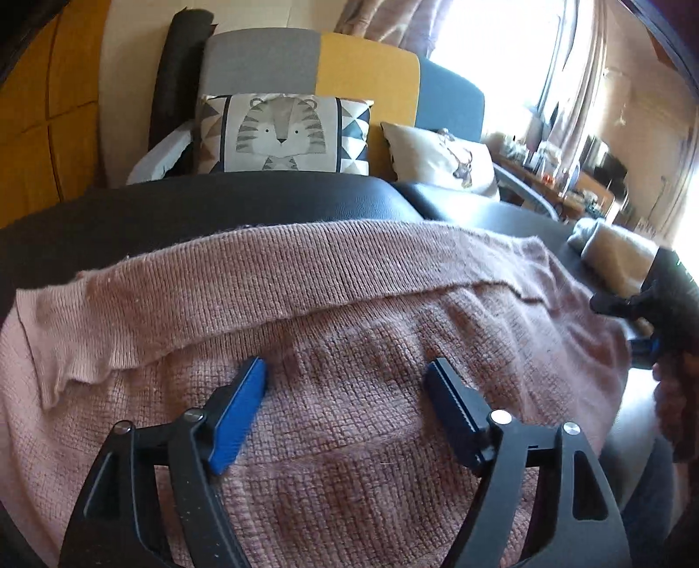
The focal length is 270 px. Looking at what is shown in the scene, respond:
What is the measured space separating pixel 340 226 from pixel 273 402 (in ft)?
0.35

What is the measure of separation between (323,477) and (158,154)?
2.063 ft

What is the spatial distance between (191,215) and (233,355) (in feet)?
0.66

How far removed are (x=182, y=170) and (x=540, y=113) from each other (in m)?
2.15

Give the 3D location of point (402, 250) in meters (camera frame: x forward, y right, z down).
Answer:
(0.163, 0.035, -0.025)

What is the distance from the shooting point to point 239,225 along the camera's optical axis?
240 mm

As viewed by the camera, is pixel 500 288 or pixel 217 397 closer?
pixel 217 397

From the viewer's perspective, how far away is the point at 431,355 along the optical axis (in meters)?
0.13

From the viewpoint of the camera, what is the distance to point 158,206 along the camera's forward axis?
0.25 meters

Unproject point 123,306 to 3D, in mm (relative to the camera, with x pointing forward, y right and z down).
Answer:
(112, -124, 9)

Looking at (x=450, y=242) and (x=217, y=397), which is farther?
(x=450, y=242)

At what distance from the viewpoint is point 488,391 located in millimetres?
118

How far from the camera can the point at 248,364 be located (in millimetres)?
104

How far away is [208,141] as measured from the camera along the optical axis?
594 millimetres

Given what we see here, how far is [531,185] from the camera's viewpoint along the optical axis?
112.8 centimetres

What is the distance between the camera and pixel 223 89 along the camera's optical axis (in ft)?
1.96

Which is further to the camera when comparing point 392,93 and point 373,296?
point 392,93

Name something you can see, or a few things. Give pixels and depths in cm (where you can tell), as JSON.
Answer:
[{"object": "tiger cushion", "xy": [280, 131], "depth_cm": 64.2}, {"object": "deer cushion", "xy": [441, 157], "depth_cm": 79.9}, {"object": "pink knit sweater", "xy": [350, 420], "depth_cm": 10.2}, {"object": "sofa", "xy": [367, 61], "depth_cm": 68.2}, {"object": "beige folded garment", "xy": [621, 258]}]
